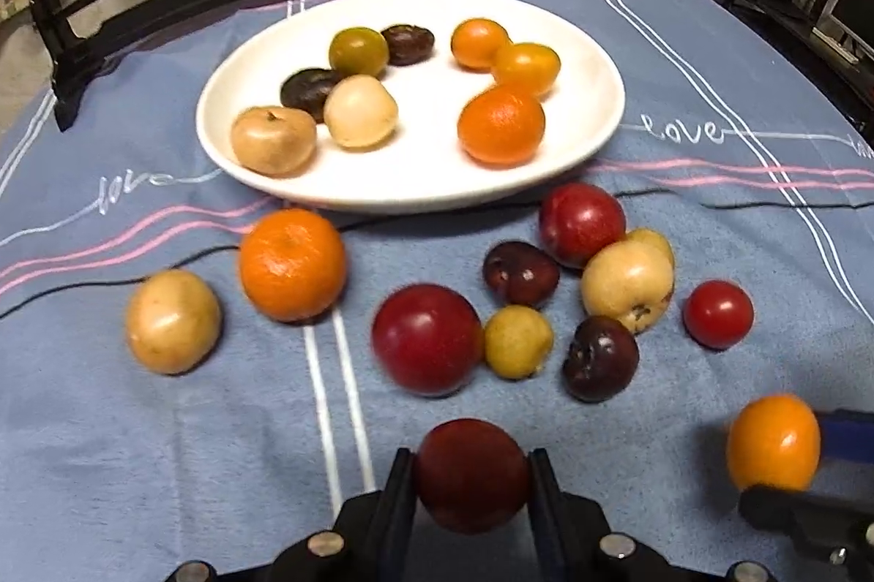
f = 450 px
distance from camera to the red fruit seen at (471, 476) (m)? 0.105 m
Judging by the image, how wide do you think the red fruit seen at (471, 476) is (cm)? 2.9 cm
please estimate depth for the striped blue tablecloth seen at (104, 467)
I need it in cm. 14.3 cm
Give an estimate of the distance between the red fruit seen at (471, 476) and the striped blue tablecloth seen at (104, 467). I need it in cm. 16.6 cm
